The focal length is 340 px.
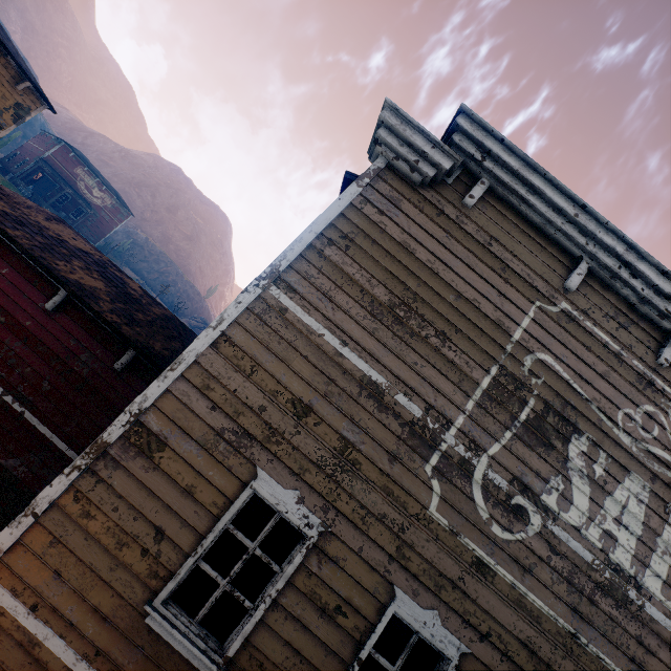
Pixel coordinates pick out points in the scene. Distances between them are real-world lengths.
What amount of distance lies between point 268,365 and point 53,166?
48.6 m

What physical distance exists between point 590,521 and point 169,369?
548 cm

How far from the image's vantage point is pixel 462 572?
3.84 meters

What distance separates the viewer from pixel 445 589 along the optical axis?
149 inches

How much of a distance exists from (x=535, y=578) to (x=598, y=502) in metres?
1.27

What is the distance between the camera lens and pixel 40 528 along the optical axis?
11.0ft

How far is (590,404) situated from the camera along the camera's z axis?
15.0ft

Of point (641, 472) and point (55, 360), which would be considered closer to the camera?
point (641, 472)

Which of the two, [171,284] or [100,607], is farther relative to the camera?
[171,284]

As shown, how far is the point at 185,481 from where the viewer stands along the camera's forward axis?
363 centimetres

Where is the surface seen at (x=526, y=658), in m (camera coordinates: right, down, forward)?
(2.14, 3.62, 3.75)

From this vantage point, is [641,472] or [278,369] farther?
[641,472]

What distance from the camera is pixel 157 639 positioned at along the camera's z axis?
330cm

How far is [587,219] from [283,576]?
19.9ft

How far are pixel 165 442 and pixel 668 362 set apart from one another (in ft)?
22.2

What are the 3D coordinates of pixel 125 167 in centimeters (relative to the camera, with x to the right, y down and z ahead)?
(-4640, -3715, 7406)

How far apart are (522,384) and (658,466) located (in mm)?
2155

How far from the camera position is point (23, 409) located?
6.08m

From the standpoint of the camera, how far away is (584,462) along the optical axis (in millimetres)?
4363

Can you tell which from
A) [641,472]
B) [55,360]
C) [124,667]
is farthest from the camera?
[55,360]

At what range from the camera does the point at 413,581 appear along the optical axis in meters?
3.76

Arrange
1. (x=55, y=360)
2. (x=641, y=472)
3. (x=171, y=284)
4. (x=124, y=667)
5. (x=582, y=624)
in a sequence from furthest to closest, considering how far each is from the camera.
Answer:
(x=171, y=284) → (x=55, y=360) → (x=641, y=472) → (x=582, y=624) → (x=124, y=667)

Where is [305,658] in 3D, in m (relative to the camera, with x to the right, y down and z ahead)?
(-0.31, 3.33, 3.45)
